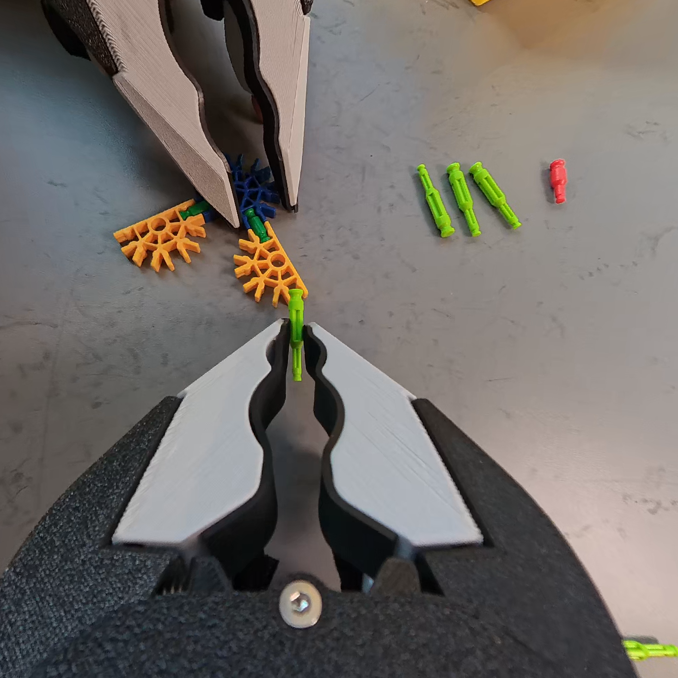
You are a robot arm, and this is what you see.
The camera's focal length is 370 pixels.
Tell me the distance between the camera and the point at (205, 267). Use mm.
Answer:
162
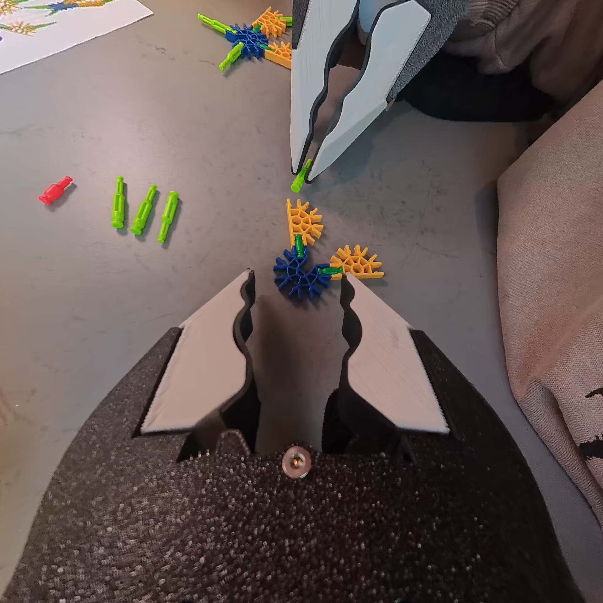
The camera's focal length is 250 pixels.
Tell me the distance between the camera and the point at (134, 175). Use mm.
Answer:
172
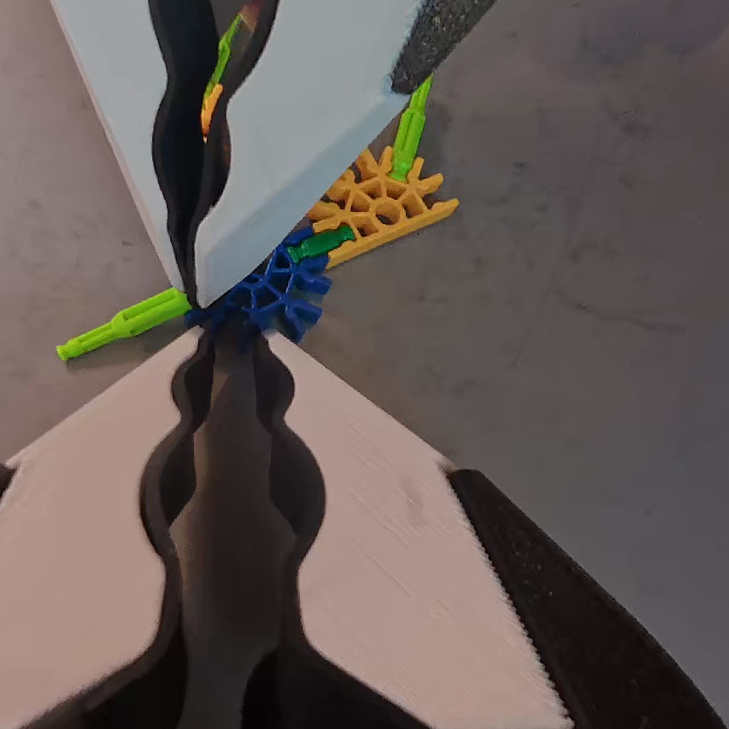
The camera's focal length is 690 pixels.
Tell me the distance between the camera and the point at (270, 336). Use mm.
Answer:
132
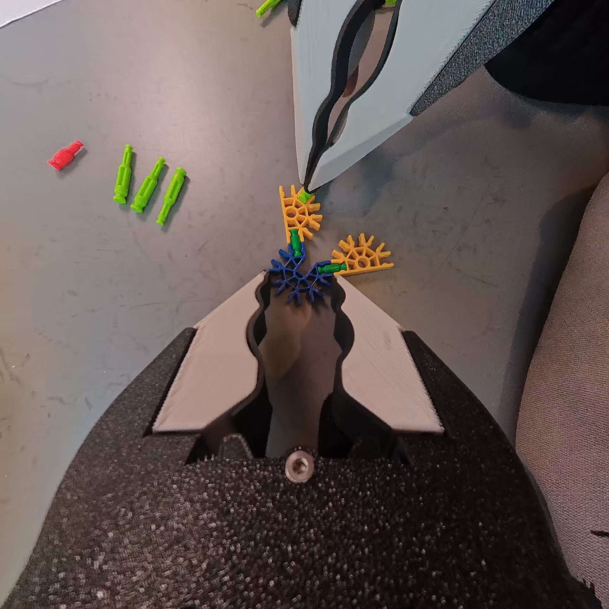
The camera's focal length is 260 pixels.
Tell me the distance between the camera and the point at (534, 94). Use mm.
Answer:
190
